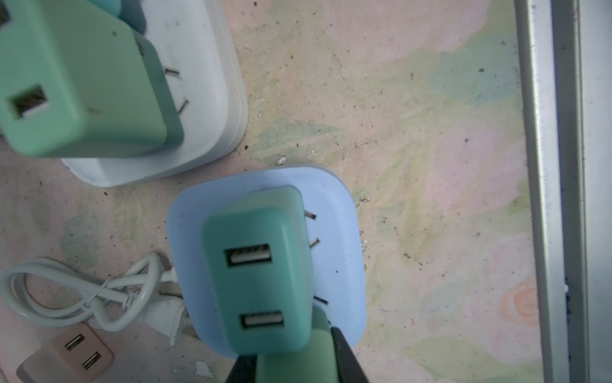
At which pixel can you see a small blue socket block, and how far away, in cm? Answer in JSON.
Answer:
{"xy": [342, 233], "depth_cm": 10.0}

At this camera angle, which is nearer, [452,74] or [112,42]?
[112,42]

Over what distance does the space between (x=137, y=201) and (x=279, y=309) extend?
0.424 feet

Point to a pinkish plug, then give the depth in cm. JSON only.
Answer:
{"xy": [65, 359], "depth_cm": 13.6}

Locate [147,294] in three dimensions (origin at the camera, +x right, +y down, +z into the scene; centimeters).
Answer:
(-9.3, 5.6, 12.1)

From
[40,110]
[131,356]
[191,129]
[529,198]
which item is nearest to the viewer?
[40,110]

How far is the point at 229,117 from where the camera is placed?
0.318ft

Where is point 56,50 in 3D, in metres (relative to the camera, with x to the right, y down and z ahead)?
(-0.060, -0.032, 0.052)

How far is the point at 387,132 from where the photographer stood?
0.391 feet

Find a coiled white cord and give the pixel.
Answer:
[89, 294]

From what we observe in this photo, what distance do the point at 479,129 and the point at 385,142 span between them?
45mm

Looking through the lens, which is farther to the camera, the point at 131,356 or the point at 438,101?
the point at 131,356

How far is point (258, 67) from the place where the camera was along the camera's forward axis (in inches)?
4.63

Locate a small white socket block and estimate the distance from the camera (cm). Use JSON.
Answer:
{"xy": [206, 62], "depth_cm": 9.1}

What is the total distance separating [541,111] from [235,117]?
145 millimetres

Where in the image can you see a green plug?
(296, 366)

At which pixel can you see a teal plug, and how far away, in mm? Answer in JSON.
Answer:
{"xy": [257, 267], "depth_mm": 57}

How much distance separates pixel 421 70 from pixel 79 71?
130 millimetres

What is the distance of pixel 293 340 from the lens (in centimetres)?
6.2

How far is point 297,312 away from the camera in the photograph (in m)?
0.06

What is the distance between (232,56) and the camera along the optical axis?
0.11m

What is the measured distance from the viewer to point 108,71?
64 millimetres

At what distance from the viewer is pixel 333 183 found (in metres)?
0.10
